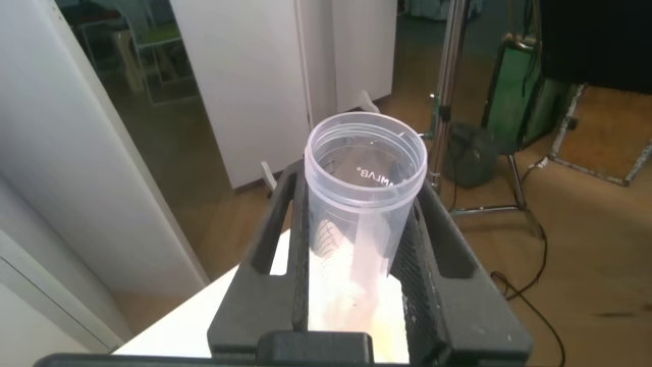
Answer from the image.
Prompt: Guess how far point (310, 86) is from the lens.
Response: around 1.318 metres

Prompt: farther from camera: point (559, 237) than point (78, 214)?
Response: yes

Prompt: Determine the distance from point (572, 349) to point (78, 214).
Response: around 1.346 metres

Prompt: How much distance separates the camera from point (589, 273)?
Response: around 1.047 metres

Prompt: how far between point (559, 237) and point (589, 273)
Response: around 0.151 metres

